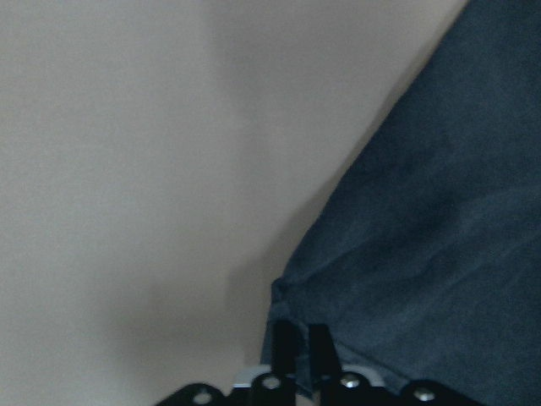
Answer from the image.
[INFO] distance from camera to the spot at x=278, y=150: 16 cm.
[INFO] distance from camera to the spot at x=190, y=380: 17 cm.
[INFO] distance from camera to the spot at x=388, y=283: 17 cm.
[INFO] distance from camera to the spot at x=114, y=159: 15 cm.
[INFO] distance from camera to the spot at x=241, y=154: 16 cm.
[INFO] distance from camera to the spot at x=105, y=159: 15 cm.
